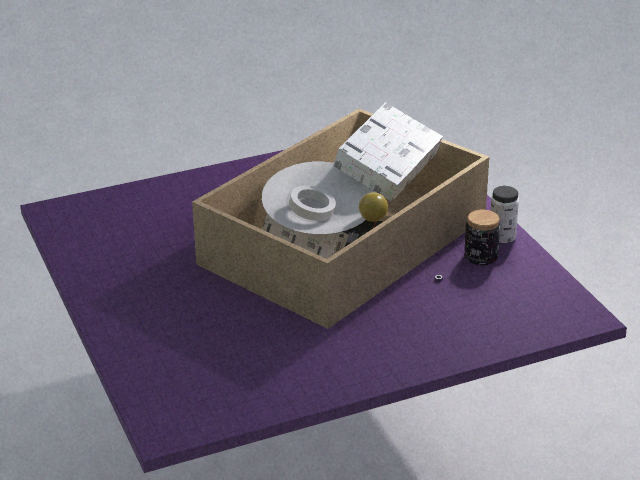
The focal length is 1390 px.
(1) Estimate the distance between the camera and the ball at 373,207. Answer in m. Return JSON.
Solution: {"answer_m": 3.13}
(2) What is the depth value of the box at 387,151 in m? Return JSON.
Solution: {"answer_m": 3.27}
(3) What is the Euclidean distance between the ball at 373,207 and the box at 387,151 in m? Return JSON.
Solution: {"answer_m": 0.20}
(4) Is the jar at 506,212 less than 1.3 meters away from where the picture was taken? Return JSON.
Solution: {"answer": false}
(5) Report the depth value at the point at 399,267. Answer in m. Return JSON.
Solution: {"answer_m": 3.17}
